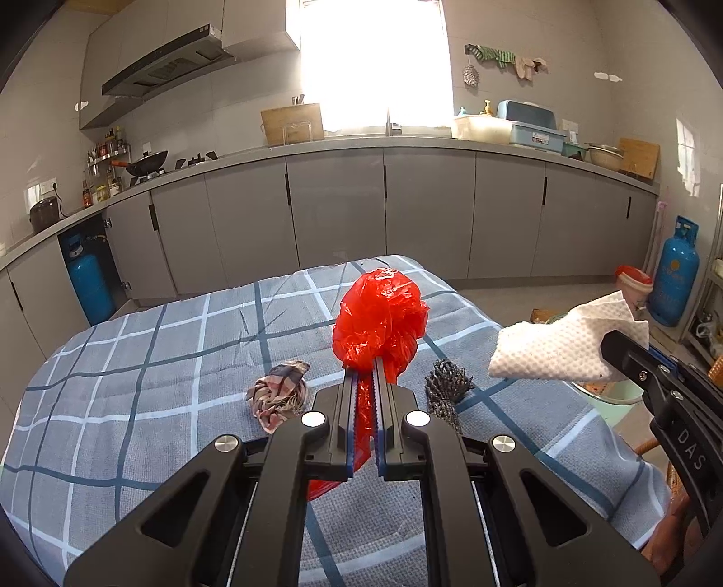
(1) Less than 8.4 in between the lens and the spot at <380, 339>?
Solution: Yes
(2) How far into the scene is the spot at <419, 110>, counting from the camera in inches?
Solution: 55.9
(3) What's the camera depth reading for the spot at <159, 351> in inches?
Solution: 14.1
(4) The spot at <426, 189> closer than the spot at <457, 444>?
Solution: No
